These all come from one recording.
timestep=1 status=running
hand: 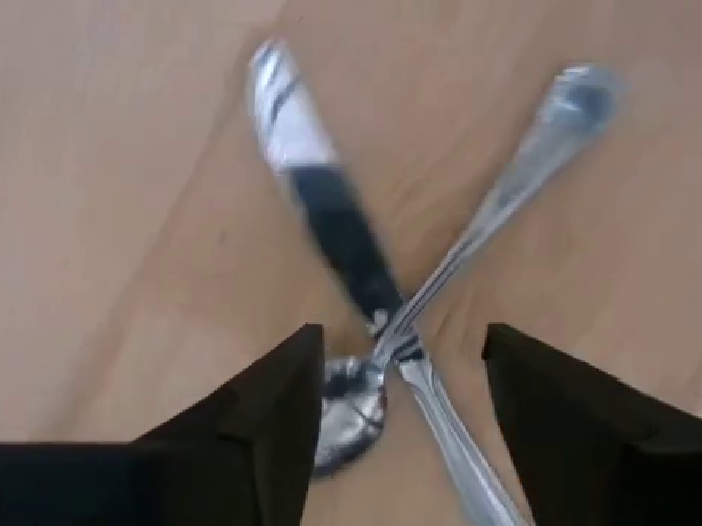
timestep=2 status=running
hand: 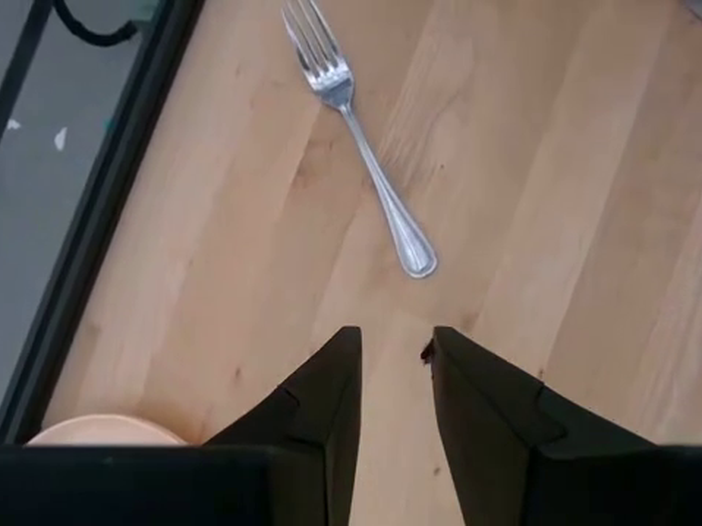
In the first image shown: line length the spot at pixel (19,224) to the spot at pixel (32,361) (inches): 1.8
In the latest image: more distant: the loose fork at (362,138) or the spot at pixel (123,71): spot at pixel (123,71)
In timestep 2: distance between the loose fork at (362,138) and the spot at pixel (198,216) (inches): 4.9
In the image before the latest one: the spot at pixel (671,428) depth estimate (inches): 2.4
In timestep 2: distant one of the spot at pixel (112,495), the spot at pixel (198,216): spot at pixel (198,216)
